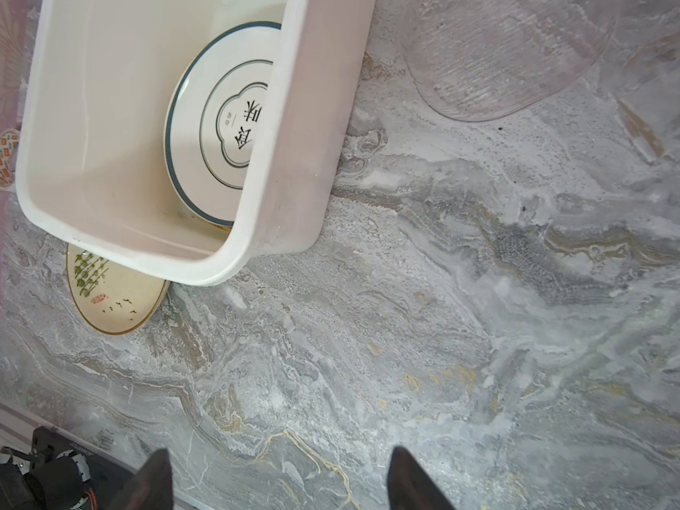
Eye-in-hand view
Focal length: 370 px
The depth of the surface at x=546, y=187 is 329 millimeters.
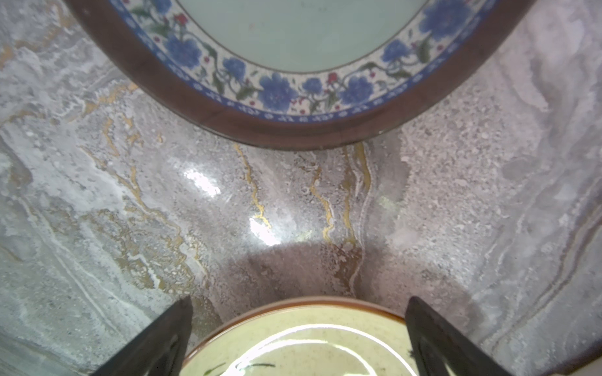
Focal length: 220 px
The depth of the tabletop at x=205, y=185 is 102 millimeters.
